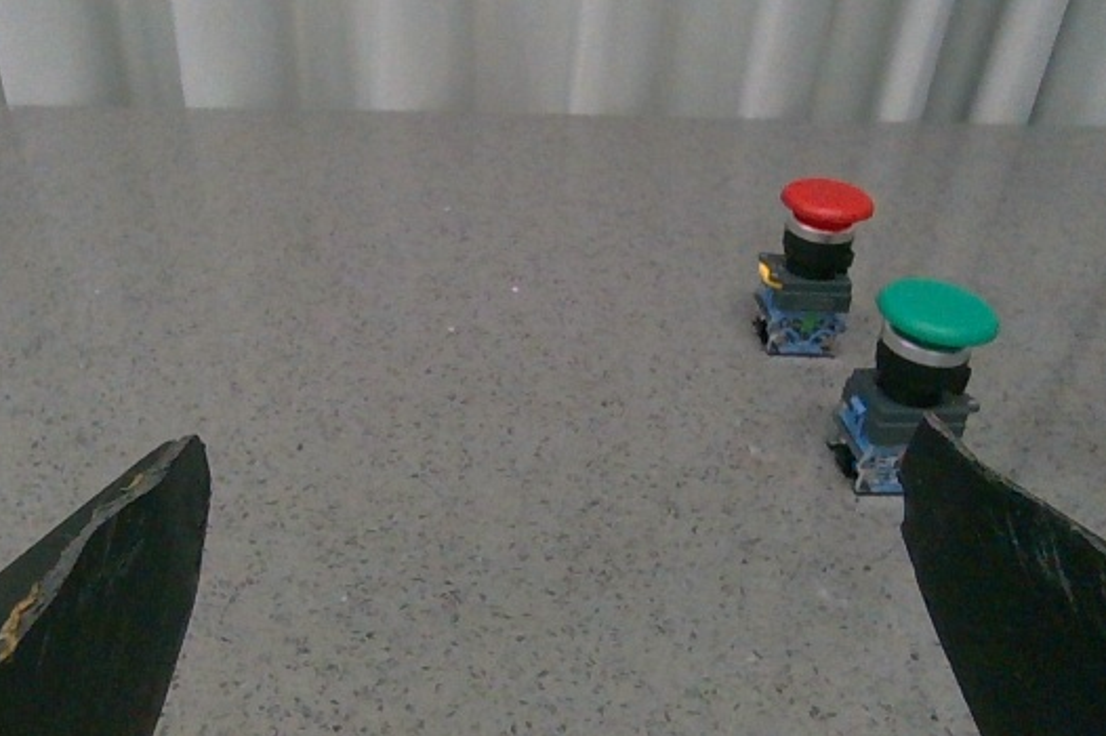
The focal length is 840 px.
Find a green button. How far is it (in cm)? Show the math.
Pixel: (938, 314)
Edge pixels: (882, 313), (995, 313)
Apparent size = 995 - 882 = 113 px
Actual size ≈ 3.6 cm
Depth = focal length * actual size / apparent size = 840 * 3.6 / 113 = 26.8 cm
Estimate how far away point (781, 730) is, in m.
0.23
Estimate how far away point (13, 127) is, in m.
0.65
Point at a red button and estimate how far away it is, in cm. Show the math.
Pixel: (831, 205)
Edge pixels: (785, 205), (873, 205)
Apparent size = 873 - 785 = 88 px
Actual size ≈ 3.6 cm
Depth = focal length * actual size / apparent size = 840 * 3.6 / 88 = 34.4 cm
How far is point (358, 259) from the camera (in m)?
0.46
